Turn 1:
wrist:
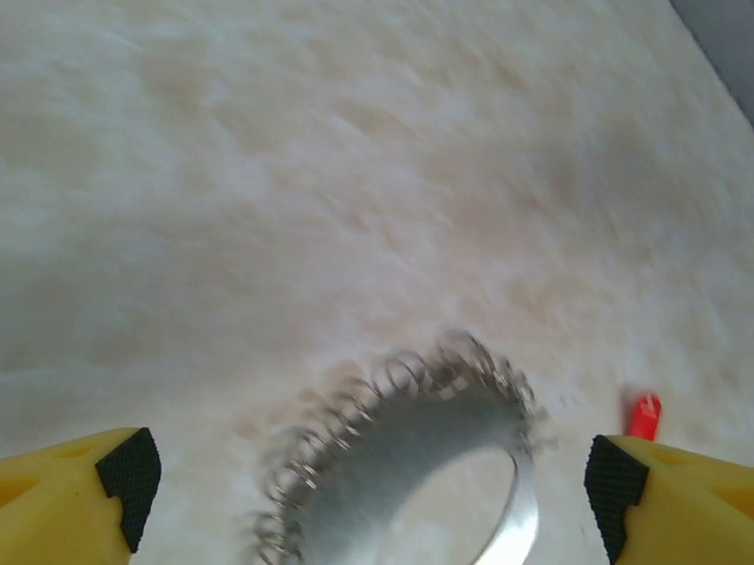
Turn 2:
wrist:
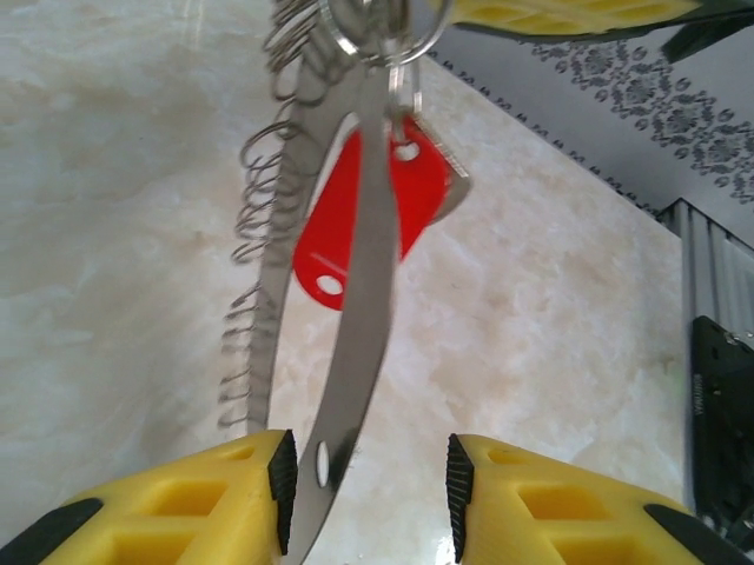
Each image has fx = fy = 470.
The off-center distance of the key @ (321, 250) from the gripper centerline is 12 millimetres to the left.
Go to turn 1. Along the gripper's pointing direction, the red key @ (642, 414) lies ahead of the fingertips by 176 millimetres.
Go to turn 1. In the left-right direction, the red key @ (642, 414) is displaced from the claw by 185 millimetres to the right.
